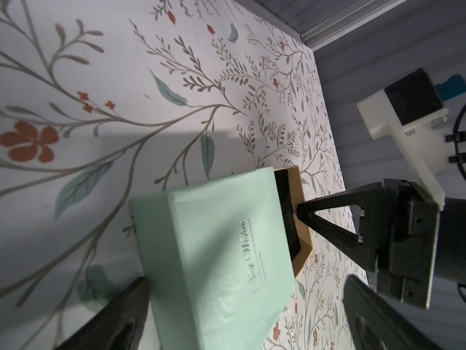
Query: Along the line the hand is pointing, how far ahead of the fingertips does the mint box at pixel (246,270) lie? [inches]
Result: Something like 0.3 in.
